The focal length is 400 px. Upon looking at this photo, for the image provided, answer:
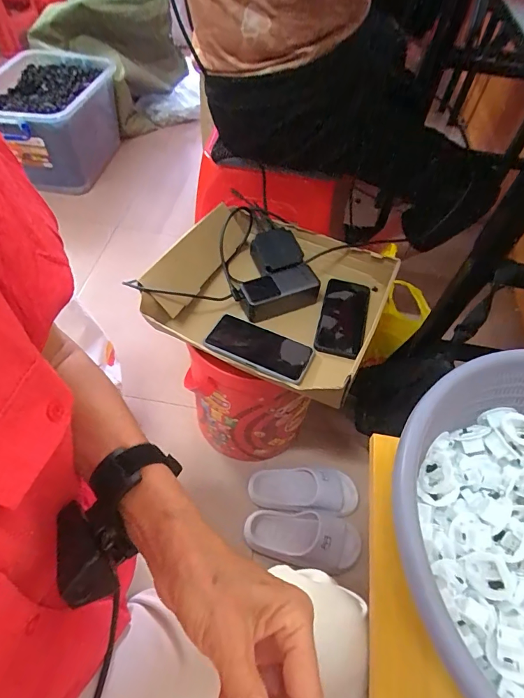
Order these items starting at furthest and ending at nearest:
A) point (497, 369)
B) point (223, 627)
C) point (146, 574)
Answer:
1. point (146, 574)
2. point (497, 369)
3. point (223, 627)

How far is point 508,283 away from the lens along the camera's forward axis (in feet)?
1.97

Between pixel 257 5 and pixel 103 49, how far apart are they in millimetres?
1109

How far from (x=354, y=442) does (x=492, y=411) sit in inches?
23.33

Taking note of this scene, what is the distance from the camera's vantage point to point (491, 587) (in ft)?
0.98

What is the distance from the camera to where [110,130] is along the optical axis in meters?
1.48

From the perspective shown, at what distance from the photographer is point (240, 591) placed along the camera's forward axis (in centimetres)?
21.5

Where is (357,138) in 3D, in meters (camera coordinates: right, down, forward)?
(0.163, -0.359, 0.690)

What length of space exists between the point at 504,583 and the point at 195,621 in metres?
0.23

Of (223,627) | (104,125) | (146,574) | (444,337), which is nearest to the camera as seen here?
(223,627)

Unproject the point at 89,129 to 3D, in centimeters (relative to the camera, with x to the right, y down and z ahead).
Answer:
(-64.5, -82.3, 151.5)

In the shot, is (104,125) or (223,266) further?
(104,125)

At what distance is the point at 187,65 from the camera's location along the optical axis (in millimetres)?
1642

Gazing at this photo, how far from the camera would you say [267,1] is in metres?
0.49

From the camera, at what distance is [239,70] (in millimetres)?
565

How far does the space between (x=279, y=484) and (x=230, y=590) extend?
0.67 metres

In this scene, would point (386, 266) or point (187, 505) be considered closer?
point (187, 505)

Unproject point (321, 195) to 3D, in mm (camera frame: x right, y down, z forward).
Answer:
(110, -286, 755)

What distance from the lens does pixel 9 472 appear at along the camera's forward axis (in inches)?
8.45

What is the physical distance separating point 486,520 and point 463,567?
0.04 metres

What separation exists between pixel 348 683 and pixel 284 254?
1.904ft

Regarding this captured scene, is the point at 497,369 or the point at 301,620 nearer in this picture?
the point at 301,620

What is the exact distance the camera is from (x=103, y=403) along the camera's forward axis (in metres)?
0.31
